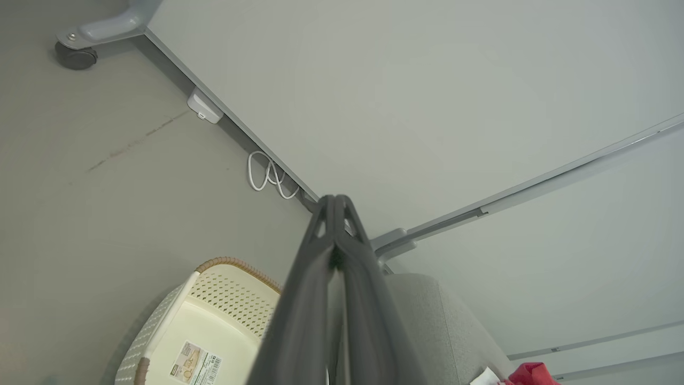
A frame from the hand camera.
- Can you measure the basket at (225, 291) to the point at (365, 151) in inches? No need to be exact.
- 19 in
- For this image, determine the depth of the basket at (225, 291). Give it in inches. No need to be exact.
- 19 in
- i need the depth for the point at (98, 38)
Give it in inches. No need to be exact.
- 19 in
